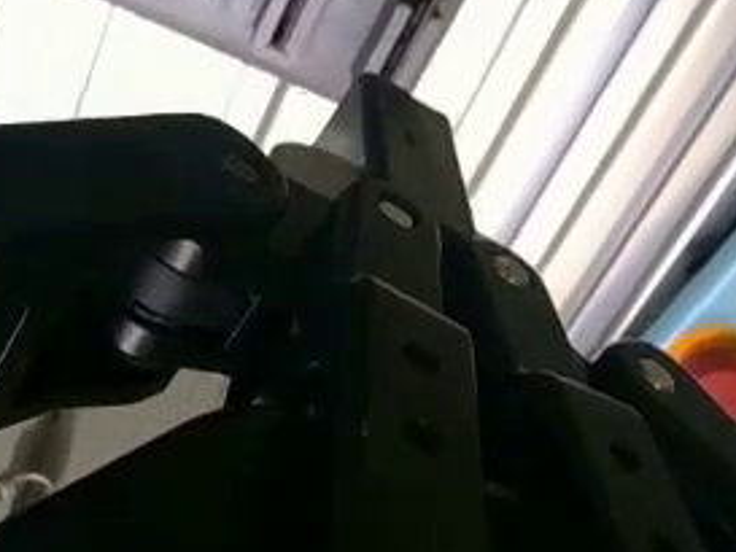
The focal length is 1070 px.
* **sensor-to-point (575, 152) distance:** 0.38m.
* **point (403, 397) depth from viewpoint:** 0.09m.
* **point (31, 259) camera range:** 0.09m.
* **point (136, 130) distance from viewpoint:** 0.10m.
* **depth order point (416, 477) vs point (713, 372) - farther:** Point (713, 372).
* **measured depth of point (257, 111):** 0.37m.
